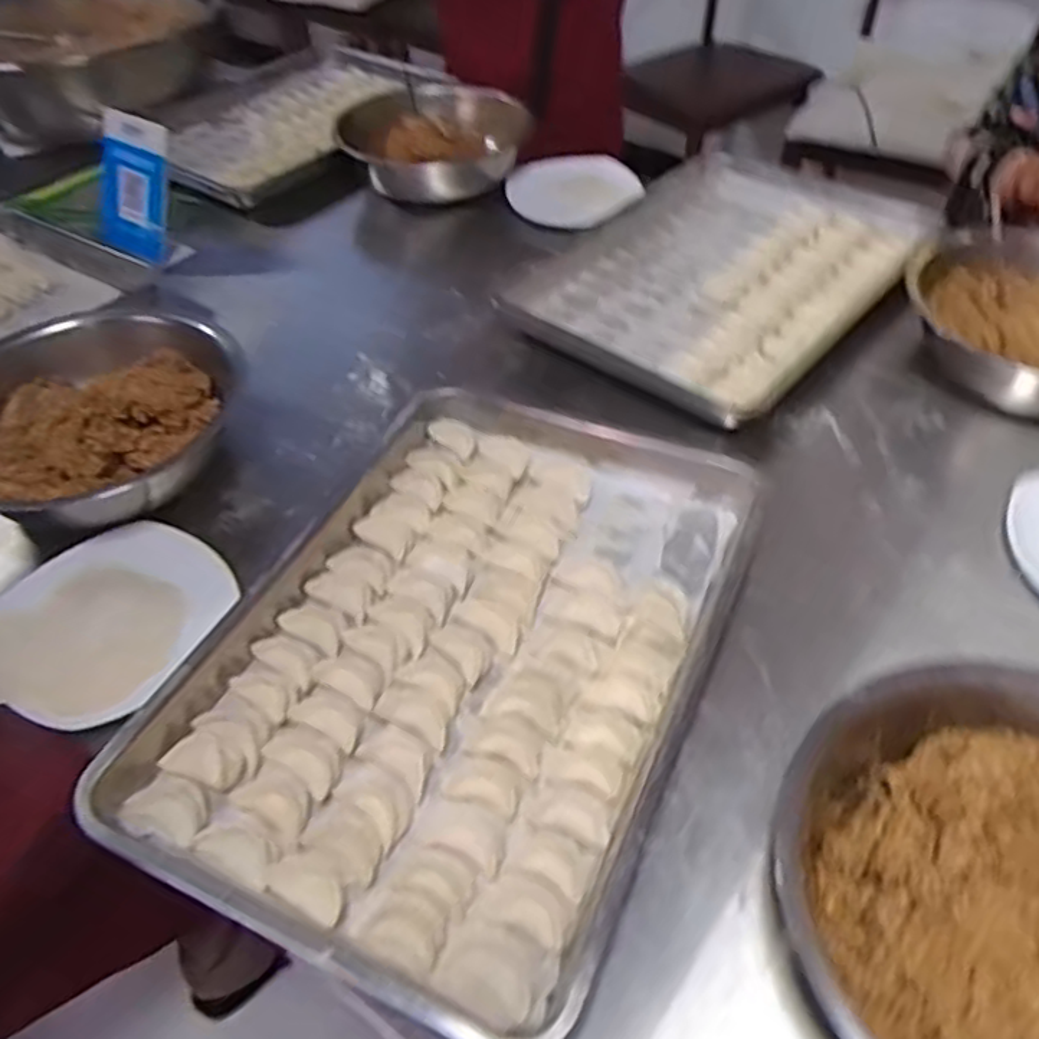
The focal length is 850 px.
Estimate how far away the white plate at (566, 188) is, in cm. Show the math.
Edge pixels: (507, 199), (644, 187)
True span ≈ 19.3 cm
Apparent span = √((644 - 507)² + (199 - 187)²) = 138 px
Depth = focal length · true span / apparent span = 850 · 19.3 / 138 = 118.9 cm
